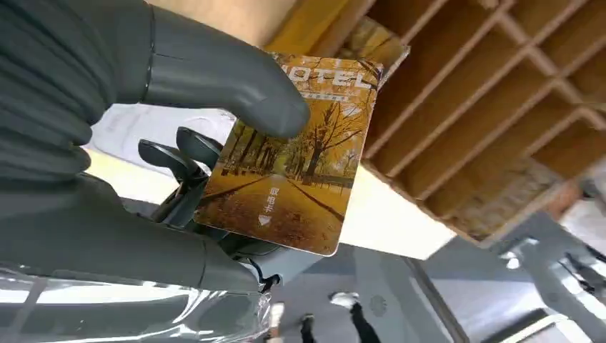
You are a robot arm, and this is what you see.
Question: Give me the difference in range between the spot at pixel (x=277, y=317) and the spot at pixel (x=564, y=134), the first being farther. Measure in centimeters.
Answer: 203.7 cm

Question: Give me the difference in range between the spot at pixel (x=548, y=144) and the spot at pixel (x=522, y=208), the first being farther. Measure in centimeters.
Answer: 2.7 cm

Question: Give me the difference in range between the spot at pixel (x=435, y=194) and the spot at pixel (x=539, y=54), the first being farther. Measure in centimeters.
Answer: 5.7 cm

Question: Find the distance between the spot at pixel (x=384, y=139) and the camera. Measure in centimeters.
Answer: 18.4 cm

